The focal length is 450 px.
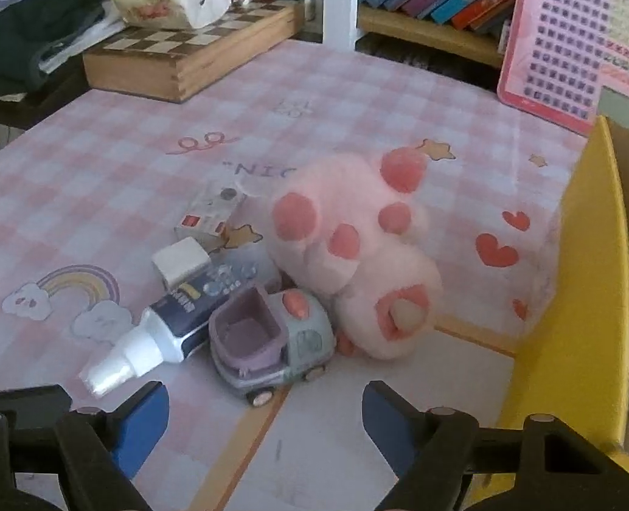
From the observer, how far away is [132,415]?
10.1 cm

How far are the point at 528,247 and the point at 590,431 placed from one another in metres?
0.232

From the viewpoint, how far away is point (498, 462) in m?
0.078

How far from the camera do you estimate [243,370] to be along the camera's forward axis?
0.202 m

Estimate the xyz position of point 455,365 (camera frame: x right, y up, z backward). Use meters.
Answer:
(0.080, -0.060, -0.243)

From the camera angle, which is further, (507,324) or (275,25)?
(275,25)

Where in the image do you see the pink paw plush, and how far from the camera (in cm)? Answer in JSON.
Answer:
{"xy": [356, 247], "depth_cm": 21.0}

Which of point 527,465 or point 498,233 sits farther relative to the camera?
point 498,233

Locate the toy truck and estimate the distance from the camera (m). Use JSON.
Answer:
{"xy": [277, 342], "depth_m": 0.198}

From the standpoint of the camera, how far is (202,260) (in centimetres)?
25.2

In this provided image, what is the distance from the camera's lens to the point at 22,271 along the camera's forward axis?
270mm

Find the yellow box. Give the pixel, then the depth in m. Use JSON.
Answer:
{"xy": [587, 302], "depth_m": 0.159}

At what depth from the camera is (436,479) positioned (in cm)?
6.8

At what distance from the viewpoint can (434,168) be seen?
375 millimetres

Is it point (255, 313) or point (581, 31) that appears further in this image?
point (581, 31)

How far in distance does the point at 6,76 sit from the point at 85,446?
0.552 metres

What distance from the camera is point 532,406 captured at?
0.173m

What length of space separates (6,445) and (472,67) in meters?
0.632

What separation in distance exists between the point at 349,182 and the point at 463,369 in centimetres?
12.2

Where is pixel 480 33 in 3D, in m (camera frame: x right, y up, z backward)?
(0.235, 0.304, -0.545)
